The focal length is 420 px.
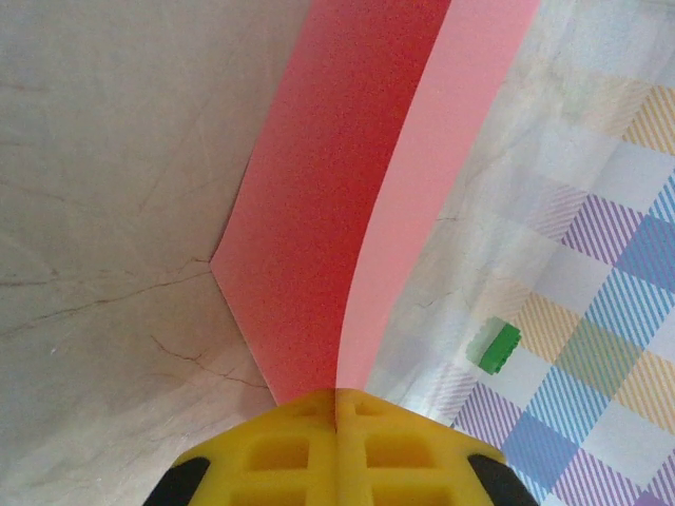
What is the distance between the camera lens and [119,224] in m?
0.064

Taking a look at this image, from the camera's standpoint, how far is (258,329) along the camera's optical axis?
8.9 centimetres

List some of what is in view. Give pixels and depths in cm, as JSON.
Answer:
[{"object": "paper", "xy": [327, 211], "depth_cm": 7.4}]

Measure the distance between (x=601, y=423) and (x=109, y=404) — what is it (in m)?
0.715

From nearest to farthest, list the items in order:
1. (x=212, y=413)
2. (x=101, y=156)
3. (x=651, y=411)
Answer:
(x=101, y=156), (x=212, y=413), (x=651, y=411)

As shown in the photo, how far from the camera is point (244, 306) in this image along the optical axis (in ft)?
0.284

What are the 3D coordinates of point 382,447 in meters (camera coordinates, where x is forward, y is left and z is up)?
(0.071, -0.009, -0.033)

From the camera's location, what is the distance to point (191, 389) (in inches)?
3.84

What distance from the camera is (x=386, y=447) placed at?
71 mm

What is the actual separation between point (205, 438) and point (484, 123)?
14.5cm

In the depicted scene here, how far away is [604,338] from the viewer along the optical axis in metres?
0.606

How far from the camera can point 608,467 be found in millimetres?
593

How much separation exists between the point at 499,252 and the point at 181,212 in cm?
26.3

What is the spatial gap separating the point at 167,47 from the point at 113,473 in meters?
0.088

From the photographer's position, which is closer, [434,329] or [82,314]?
[82,314]

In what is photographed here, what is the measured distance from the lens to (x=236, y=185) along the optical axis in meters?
0.078

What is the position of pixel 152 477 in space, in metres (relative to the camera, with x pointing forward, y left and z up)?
(0.102, 0.045, -0.055)

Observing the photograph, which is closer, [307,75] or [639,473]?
[307,75]
